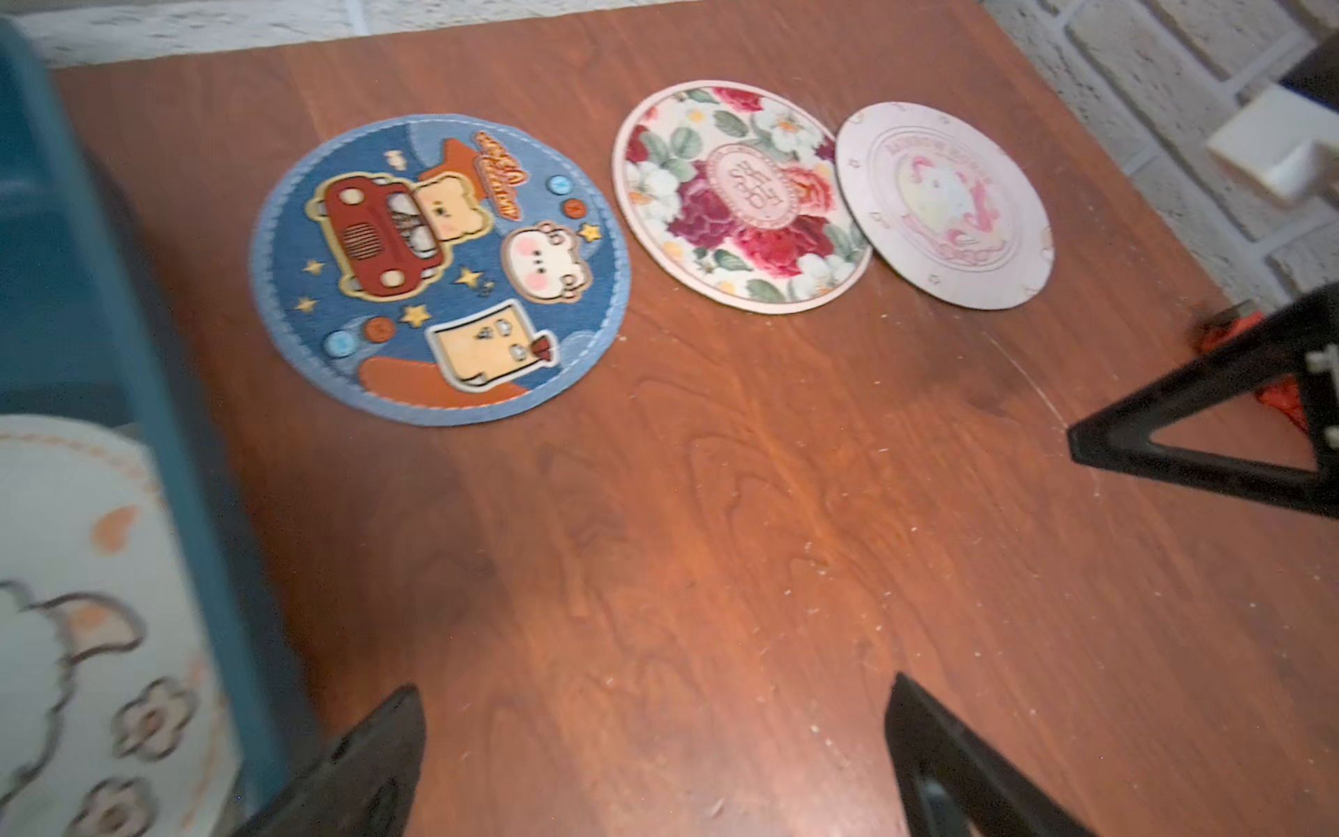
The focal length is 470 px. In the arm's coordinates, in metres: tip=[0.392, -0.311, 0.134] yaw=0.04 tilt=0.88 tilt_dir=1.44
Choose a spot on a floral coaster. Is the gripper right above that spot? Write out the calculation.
Floral coaster: at (727, 193)
Spot straight below the gripper: (607, 663)
Offset right in the picture ~ 0.066 m
Offset up in the picture ~ 0.256 m
Picture right, in the arm's axes = (cos(yaw), sin(yaw)) = (cos(0.04), sin(0.04)) = (0.999, 0.040)
Picture up, in the arm's axes = (-sin(yaw), cos(yaw)) = (-0.040, 0.999)
Move = offset right * picture right + offset up * picture up = 0.066 * (0.999, 0.040) + 0.256 * (-0.040, 0.999) = (0.056, 0.258) m
Goal = tip + move = (0.392, -0.311) + (0.056, 0.258) = (0.448, -0.053) m
Length of the move = sqrt(0.056**2 + 0.258**2) = 0.264 m
Lined up (within 0.02 m)? 0.264 >= 0.02, so no
